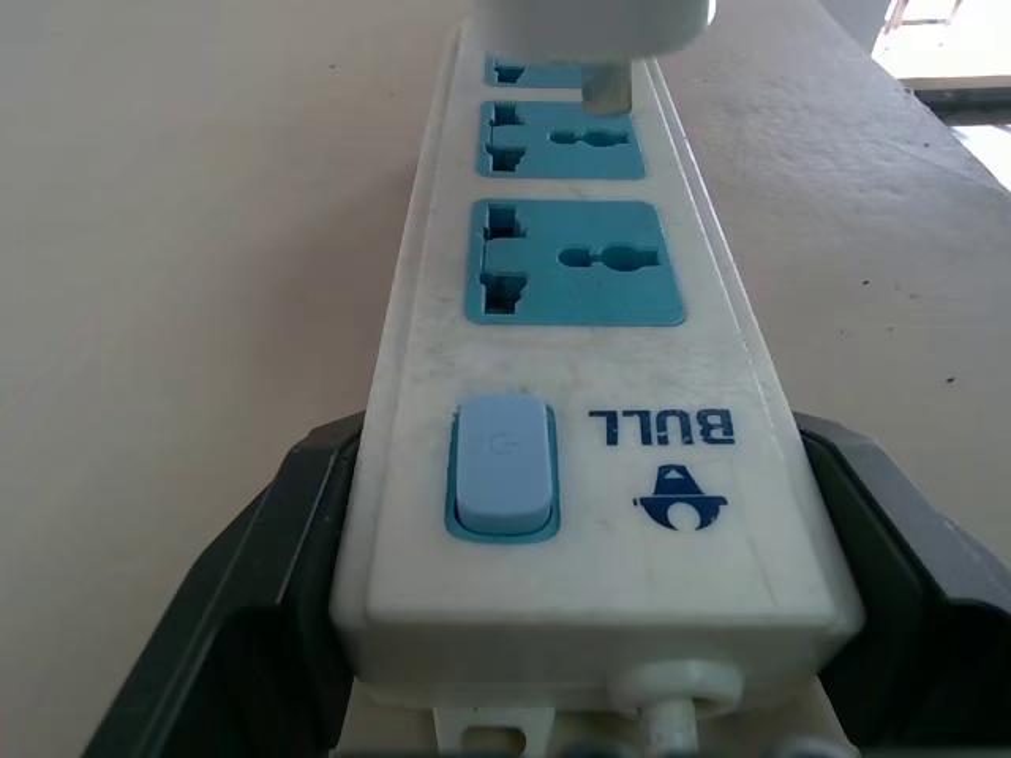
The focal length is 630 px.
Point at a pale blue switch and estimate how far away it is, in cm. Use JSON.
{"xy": [503, 438], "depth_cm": 7.2}
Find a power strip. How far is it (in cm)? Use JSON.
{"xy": [689, 575], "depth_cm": 6.4}
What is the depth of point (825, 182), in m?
0.172
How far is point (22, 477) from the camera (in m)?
0.114
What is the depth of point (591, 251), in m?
0.100
